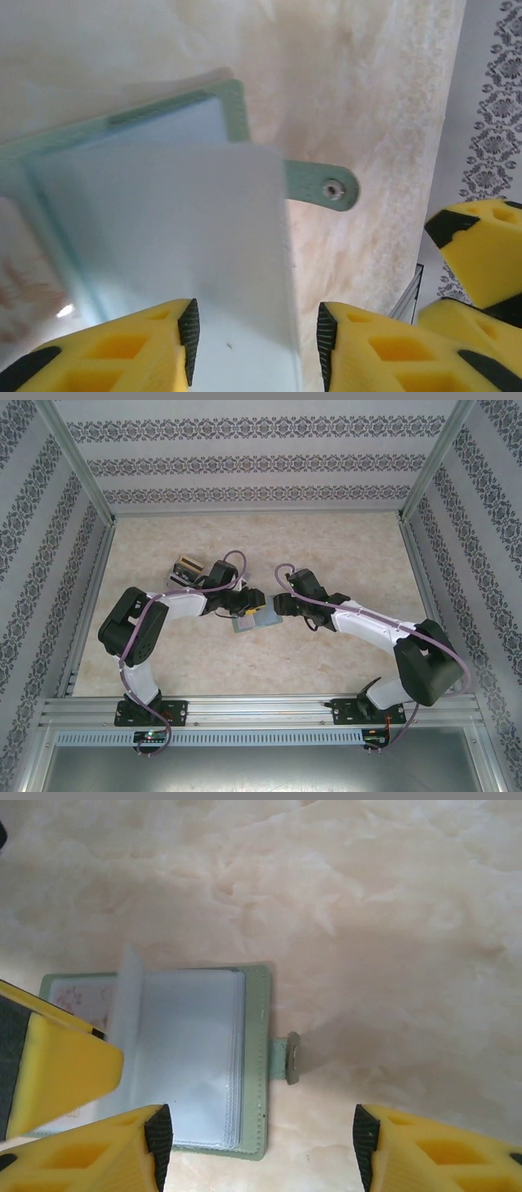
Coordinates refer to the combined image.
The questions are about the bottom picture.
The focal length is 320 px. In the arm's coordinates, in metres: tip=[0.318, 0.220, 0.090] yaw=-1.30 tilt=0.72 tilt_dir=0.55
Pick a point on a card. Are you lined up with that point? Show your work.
Card: at (78, 1000)
Where the gripper would land, going straight down: (299, 1101)
Error right in the image ~ -0.140 m
Error up in the image ~ 0.062 m
Image right, in the arm's axes = (cos(yaw), sin(yaw)) = (cos(-1.30), sin(-1.30)) = (0.267, -0.964)
Image up, in the arm's axes = (-sin(yaw), cos(yaw)) = (0.964, 0.267)
Move = error right * image right + error up * image up = -0.140 * (0.267, -0.964) + 0.062 * (0.964, 0.267) = (0.022, 0.152) m
Target = tip + move = (0.318, 0.220) + (0.022, 0.152) = (0.340, 0.372) m
Length of the move = sqrt(0.022**2 + 0.152**2) = 0.154 m
Lined up (within 0.02 m)? 0.154 >= 0.02, so no
